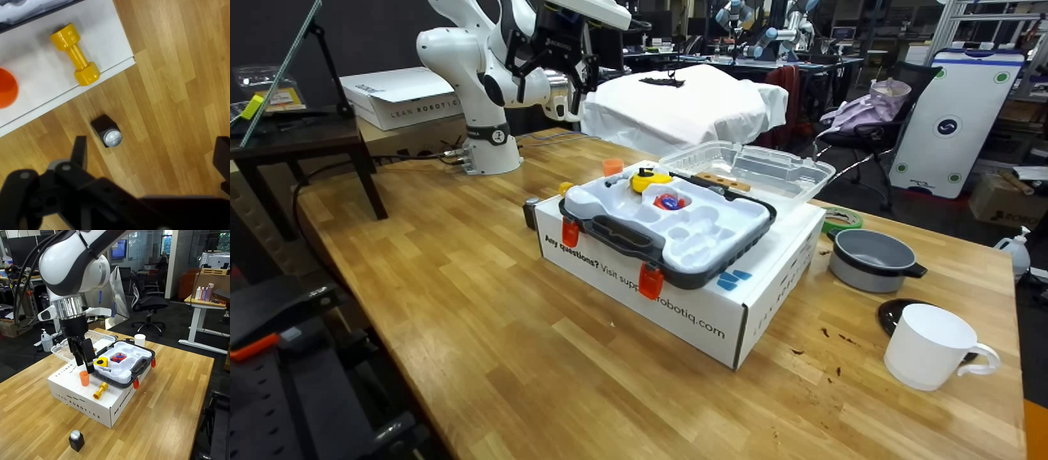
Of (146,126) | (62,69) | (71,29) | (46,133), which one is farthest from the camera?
(146,126)

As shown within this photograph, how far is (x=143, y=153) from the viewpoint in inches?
19.89

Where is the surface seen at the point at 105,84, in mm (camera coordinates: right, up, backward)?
(-17, 55, -424)

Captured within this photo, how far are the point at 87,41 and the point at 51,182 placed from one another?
0.676ft

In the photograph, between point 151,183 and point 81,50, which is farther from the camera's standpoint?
point 151,183

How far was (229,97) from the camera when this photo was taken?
0.54m

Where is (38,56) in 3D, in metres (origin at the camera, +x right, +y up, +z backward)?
(-0.088, 0.067, -0.267)

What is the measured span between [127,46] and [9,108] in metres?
0.16

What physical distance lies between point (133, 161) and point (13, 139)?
0.25 meters

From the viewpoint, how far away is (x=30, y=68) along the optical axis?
26.7cm

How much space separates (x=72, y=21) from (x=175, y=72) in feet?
0.86

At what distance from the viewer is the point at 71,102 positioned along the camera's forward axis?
1.353 feet

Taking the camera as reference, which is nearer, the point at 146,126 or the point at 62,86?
the point at 62,86

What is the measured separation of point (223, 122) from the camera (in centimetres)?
55.4

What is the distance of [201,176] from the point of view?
0.59 metres

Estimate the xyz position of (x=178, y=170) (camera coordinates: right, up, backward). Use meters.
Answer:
(0.150, -0.131, -0.556)

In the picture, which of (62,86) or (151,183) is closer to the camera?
(62,86)

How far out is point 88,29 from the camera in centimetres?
27.5

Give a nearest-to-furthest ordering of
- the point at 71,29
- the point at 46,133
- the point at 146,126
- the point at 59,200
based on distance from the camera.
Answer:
1. the point at 59,200
2. the point at 71,29
3. the point at 46,133
4. the point at 146,126

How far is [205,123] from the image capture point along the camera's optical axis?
0.54m

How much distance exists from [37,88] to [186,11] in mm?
315

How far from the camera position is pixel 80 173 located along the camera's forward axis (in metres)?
0.11

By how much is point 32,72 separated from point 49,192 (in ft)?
0.63
